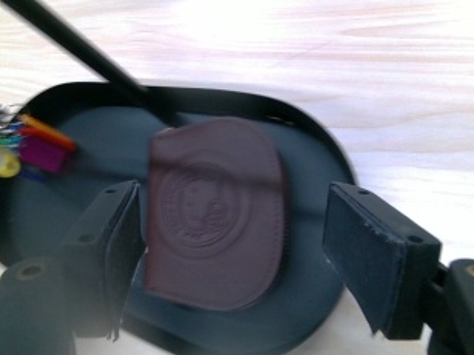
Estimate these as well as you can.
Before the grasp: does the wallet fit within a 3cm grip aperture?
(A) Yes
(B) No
B
